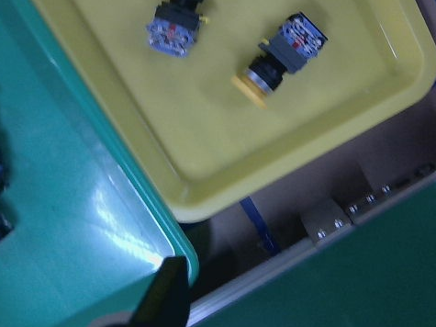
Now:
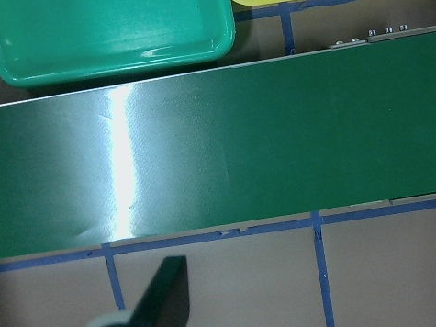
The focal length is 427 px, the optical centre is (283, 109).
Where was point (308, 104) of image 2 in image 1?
[314, 319]
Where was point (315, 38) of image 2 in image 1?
[287, 210]
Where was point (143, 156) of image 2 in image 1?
out of view
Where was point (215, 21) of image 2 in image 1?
[168, 245]
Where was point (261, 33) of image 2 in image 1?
[224, 228]
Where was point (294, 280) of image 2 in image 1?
out of view
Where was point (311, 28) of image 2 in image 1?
[279, 202]
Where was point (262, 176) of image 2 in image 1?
out of view
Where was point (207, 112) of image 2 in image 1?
out of view
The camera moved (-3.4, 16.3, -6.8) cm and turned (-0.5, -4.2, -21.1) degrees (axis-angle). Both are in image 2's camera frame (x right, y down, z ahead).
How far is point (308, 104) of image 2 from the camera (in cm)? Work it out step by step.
Same point in image 1: (314, 319)
Lens distortion: small
Without the rotation = (314, 319) rotated by (0.5, 4.2, 21.1) degrees = (268, 318)
Parallax in y = 318 - 104 = 214 px
Pixels from centre = 318 - 109 = 209 px
Depth = (focal length * move down - pixels from centre * move ahead) / parallax = (427 * 16.3 - 209 * (-6.8)) / 214 = (6960.1 - (-1421.2)) / 214 = 8381.3 / 214 = 39.2 cm
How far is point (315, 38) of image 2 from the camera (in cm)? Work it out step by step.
Same point in image 1: (287, 210)
Lens distortion: small
Without the rotation = (287, 210) rotated by (0.5, 4.2, 21.1) degrees = (282, 207)
Parallax in y = 207 - 38 = 169 px
Pixels from centre = 207 - 109 = 98 px
Depth = (focal length * move down - pixels from centre * move ahead) / parallax = (427 * 16.3 - 98 * (-6.8)) / 169 = (6960.1 - (-666.4)) / 169 = 7626.5 / 169 = 45.1 cm
